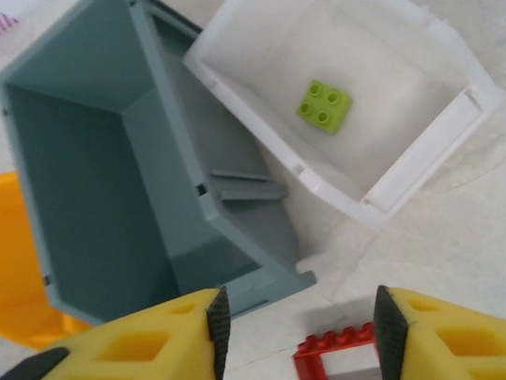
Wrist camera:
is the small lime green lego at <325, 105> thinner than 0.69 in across no
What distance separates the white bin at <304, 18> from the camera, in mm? Somewhere near 320 mm.
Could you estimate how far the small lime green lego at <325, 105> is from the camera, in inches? About 11.5 in.
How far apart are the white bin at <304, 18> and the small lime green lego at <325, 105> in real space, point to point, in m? The distance is about 0.087 m.
